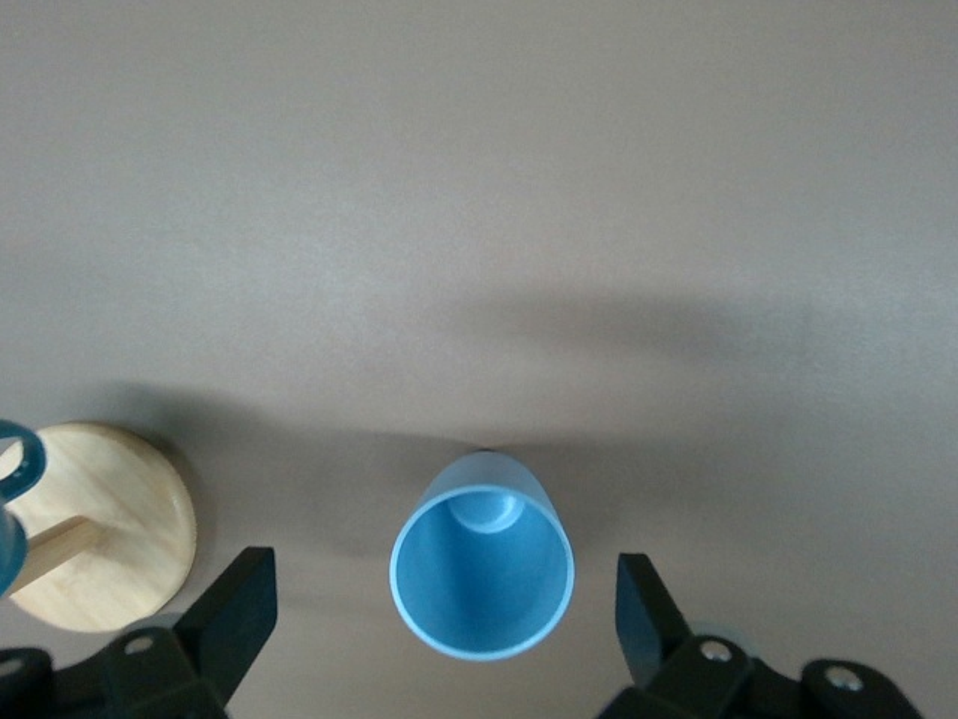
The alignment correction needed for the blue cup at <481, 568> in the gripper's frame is 0.9 centimetres to the right and 6.3 centimetres down.
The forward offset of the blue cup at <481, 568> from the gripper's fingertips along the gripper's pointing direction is 15.0 centimetres.
